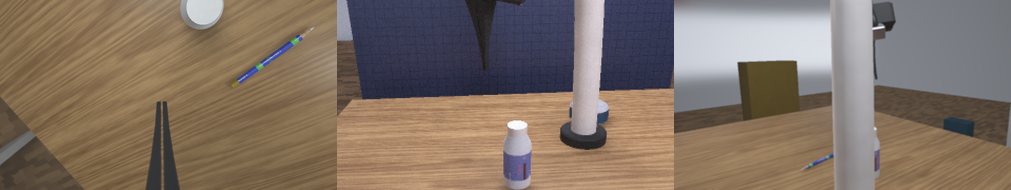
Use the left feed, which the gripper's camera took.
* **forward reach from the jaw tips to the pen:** 15.9 centimetres
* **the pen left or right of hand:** right
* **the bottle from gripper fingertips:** 10.9 centimetres
